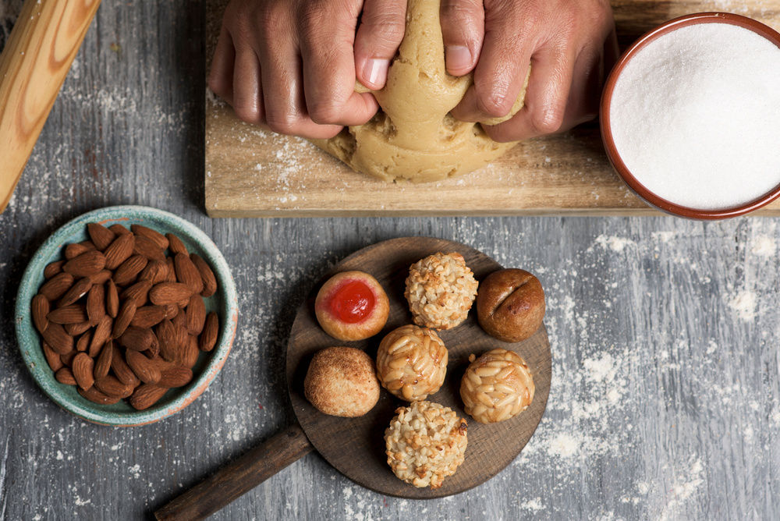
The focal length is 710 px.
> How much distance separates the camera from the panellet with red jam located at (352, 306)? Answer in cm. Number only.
36.3
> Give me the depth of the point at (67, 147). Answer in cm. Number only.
40.6
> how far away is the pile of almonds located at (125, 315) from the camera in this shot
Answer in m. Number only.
0.367
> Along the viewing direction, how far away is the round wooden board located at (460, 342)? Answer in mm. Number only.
382
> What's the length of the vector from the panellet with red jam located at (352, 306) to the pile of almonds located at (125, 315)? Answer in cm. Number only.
11.8
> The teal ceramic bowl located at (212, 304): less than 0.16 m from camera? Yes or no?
No.
